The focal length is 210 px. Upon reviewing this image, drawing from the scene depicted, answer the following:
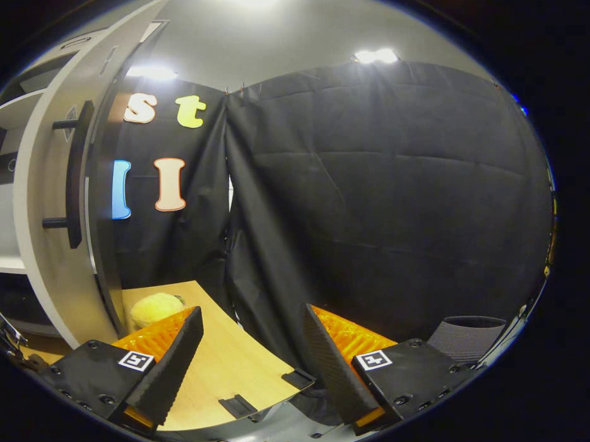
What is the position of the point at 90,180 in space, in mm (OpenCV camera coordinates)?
(-324, -83, 190)

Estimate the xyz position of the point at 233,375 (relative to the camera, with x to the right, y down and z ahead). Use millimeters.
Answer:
(-132, 461, 357)

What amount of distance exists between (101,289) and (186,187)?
0.839 meters

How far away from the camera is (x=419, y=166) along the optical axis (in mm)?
556

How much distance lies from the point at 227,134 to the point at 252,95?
0.321 metres

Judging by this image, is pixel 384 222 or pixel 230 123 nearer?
pixel 384 222

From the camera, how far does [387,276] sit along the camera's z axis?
0.641 metres

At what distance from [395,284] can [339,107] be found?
0.787 metres

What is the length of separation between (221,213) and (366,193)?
77.2cm

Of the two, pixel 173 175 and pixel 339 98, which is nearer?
pixel 339 98

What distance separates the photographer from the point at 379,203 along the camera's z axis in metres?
0.648

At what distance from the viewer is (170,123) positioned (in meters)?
0.786

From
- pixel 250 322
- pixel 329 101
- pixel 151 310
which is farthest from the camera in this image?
pixel 250 322

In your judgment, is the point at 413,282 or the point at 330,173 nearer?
the point at 413,282

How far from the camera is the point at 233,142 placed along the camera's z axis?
3.381 ft

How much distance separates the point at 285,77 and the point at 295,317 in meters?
1.373

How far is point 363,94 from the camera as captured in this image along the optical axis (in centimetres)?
62.3

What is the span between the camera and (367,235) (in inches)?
26.62

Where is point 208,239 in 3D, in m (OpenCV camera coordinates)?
(-0.478, 0.116, 1.035)

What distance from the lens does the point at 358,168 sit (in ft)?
2.221

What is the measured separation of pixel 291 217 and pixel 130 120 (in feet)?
3.027

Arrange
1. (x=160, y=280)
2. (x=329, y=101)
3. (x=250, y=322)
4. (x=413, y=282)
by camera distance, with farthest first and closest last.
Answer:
(x=250, y=322)
(x=160, y=280)
(x=329, y=101)
(x=413, y=282)

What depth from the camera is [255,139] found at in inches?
36.42
